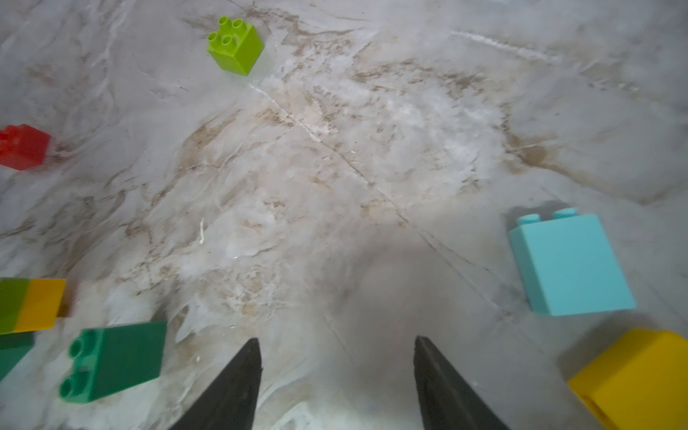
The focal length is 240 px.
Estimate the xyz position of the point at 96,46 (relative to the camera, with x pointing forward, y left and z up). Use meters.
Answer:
(0.273, 0.275, 0.177)

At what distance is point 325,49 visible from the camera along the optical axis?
0.193 metres

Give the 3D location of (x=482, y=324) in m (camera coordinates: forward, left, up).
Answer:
(0.121, -0.072, -0.052)

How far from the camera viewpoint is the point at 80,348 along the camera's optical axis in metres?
0.122

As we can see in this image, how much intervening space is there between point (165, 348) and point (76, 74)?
308 millimetres

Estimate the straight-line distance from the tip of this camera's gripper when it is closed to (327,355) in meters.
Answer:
0.045

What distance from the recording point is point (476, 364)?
117 mm

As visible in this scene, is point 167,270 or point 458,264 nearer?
point 458,264

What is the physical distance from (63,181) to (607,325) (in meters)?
0.401

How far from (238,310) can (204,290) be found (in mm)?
29

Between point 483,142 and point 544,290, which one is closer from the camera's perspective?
point 544,290

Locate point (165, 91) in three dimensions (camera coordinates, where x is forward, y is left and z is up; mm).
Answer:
(224, 161, 106)

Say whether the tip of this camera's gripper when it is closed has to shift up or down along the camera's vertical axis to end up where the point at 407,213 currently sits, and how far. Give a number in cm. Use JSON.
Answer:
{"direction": "up", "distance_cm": 5.1}

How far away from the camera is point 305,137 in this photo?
0.575ft

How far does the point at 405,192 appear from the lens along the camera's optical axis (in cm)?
14.8

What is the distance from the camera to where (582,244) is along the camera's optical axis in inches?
4.25

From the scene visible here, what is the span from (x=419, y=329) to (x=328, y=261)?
6.0 cm

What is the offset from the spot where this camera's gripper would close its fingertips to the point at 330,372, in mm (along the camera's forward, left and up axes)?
(35, 5, -30)

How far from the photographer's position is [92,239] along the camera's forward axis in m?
0.195

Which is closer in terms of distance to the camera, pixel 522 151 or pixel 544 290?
pixel 544 290

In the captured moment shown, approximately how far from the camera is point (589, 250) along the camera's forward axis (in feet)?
0.350

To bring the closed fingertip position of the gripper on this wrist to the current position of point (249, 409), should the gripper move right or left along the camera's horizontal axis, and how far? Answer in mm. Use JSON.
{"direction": "left", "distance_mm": 32}

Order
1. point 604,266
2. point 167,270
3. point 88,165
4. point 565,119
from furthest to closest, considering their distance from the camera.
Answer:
point 88,165 > point 167,270 > point 565,119 > point 604,266

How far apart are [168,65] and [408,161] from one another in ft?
0.809

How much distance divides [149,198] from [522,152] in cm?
26.3

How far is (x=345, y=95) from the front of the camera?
0.177 meters

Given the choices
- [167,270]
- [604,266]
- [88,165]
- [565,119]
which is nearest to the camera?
[604,266]
